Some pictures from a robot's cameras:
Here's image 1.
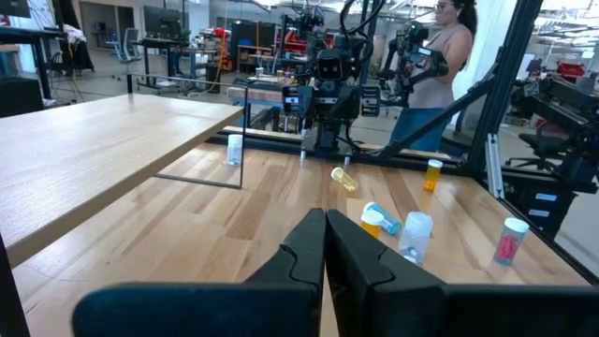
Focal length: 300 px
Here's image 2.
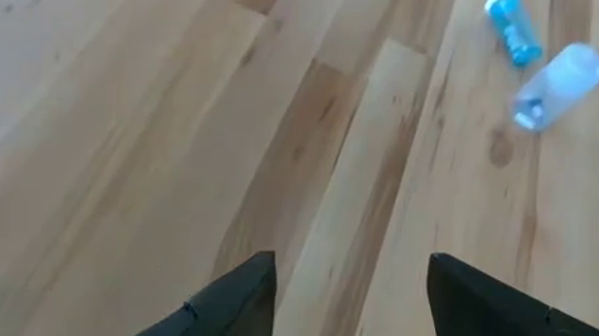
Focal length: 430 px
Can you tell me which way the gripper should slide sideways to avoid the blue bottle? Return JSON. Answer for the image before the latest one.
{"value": "left"}
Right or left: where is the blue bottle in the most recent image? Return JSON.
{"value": "right"}
